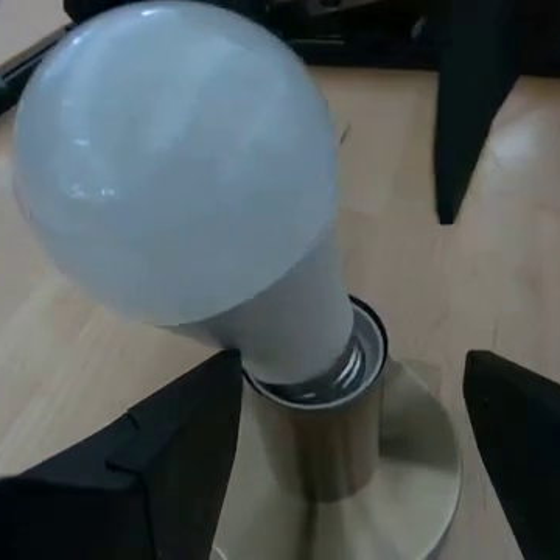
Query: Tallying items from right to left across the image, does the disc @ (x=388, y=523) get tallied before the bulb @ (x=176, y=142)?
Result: Yes.
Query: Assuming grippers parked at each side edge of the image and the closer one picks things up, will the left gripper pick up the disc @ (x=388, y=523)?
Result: No.
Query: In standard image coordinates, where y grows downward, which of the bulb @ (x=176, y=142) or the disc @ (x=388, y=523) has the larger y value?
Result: The disc.
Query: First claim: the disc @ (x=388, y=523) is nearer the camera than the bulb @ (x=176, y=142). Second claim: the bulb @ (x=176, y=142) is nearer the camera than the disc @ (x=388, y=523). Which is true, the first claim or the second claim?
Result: The second claim.
